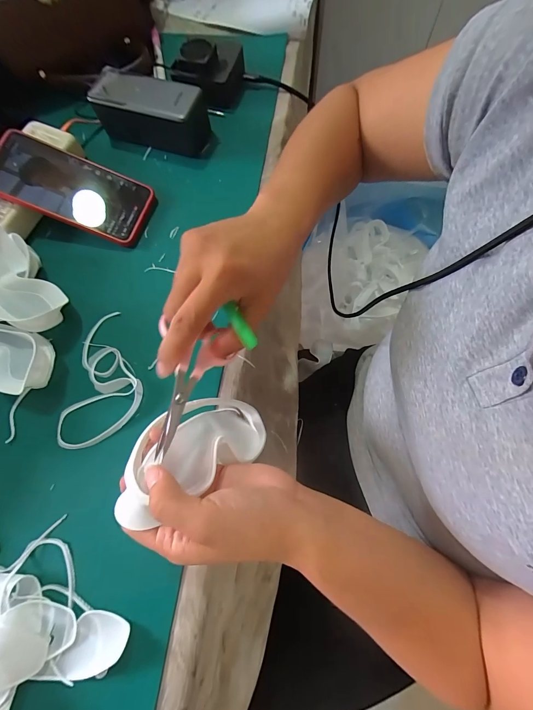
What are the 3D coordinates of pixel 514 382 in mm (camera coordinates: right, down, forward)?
(146, 16, 186)

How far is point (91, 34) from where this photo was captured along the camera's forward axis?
1.296 feet

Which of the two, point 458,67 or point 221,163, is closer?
point 458,67

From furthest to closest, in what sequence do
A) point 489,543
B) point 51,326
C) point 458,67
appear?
point 51,326 > point 458,67 > point 489,543

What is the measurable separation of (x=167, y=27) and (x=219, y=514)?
648 mm

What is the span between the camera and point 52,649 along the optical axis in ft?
0.84

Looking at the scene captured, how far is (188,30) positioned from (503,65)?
47.4 centimetres

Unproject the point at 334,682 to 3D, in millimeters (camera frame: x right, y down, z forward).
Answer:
(100, 480, 465)

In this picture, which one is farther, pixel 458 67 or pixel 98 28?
pixel 98 28

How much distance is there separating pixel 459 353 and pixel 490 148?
0.458 feet

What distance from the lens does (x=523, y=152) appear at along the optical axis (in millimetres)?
196

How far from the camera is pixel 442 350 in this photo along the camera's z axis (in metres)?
0.23

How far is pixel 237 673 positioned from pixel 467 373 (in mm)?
373

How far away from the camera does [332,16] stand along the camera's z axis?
60.7 cm

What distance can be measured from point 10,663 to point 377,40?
1193 millimetres

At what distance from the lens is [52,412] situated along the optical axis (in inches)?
12.34

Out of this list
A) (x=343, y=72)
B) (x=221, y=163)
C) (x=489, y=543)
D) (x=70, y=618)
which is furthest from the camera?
(x=343, y=72)

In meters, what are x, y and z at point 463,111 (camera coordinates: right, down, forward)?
(0.144, -0.179, 0.233)

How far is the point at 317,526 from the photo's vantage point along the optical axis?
20.2 cm

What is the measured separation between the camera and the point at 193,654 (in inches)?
10.10

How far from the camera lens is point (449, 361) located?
0.22 meters

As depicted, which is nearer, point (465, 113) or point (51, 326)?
point (465, 113)

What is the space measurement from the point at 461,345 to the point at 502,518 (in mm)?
106
